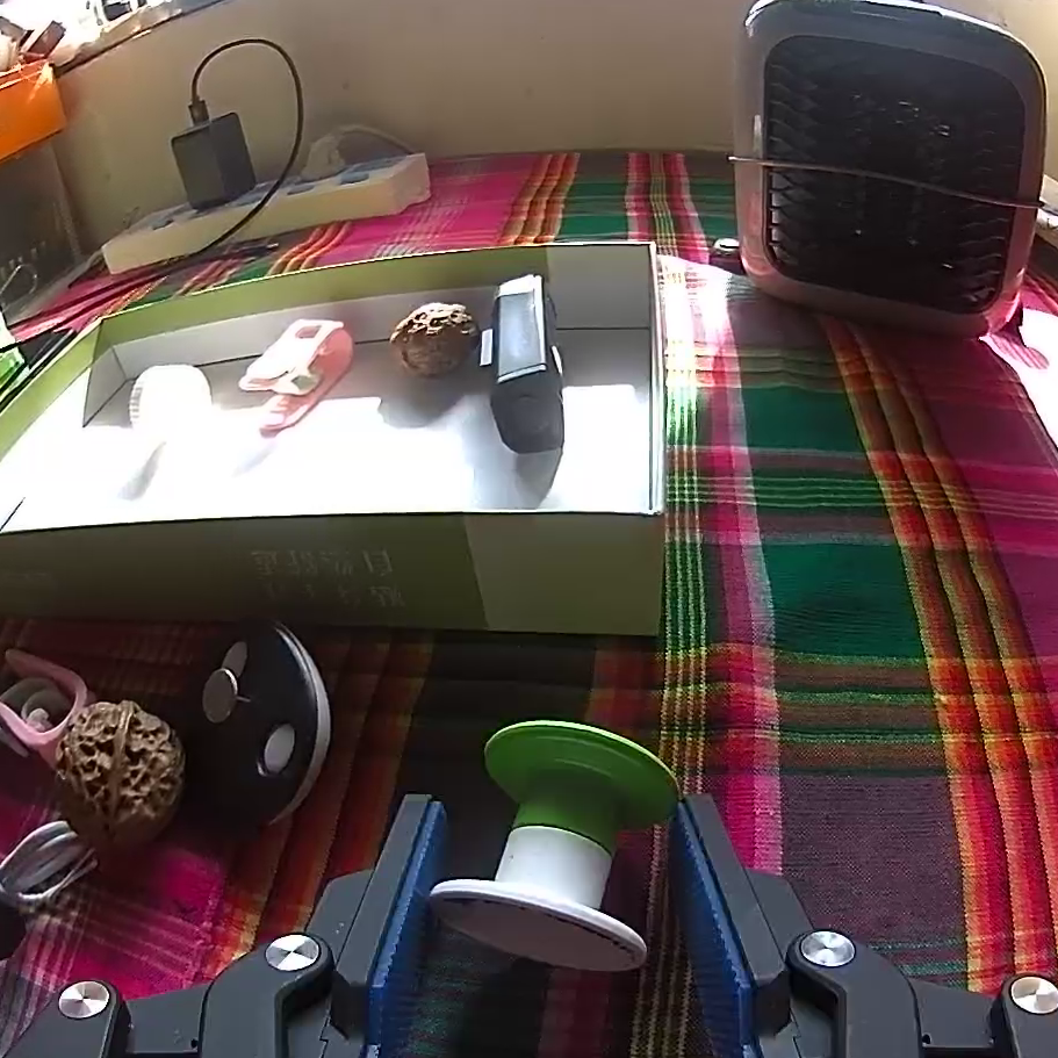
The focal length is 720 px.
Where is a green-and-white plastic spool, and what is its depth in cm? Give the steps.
Position in the image: (584, 786)
Edge pixels: (530, 958), (585, 725)
Size in pixels = √((585 - 530)² + (958 - 725)²) = 239 px
Actual size ≈ 3.7 cm
Distance from the camera = focal length × actual size / size in pixels = 720 × 3.7 / 239 = 11.1 cm
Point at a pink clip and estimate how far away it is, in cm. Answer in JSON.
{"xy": [48, 691], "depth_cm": 14.6}
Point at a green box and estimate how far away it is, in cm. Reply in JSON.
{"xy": [378, 551], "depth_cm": 14.3}
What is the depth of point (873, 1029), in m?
0.06
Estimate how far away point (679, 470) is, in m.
0.19
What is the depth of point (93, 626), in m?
0.18
